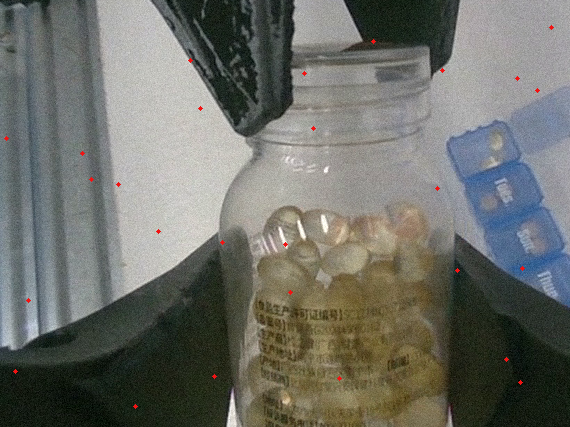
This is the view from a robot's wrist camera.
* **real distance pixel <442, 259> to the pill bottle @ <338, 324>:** 2.6 cm.
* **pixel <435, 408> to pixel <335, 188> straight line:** 5.3 cm.
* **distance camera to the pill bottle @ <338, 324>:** 10.1 cm.
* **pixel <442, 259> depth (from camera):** 10.8 cm.
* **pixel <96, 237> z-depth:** 38.1 cm.
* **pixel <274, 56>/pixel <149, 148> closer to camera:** Pixel <274, 56>.
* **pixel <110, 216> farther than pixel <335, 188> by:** 28.1 cm.
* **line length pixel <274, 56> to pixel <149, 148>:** 31.5 cm.
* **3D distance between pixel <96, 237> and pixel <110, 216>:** 1.6 cm.
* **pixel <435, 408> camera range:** 11.4 cm.
